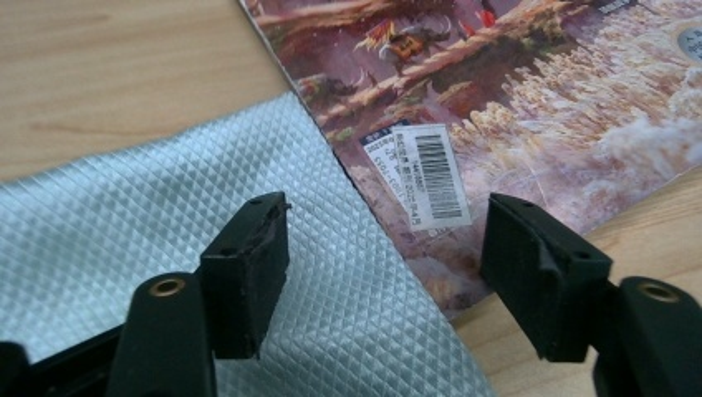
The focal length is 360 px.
<question>As seen in the photo, which lies farther from the camera: the cloth seen at column 113, row 220 or the magazine seen at column 527, row 98?</question>
<answer>the magazine</answer>
<question>What's the white barcode label seen at column 434, row 196's width?</question>
<answer>20 mm</answer>
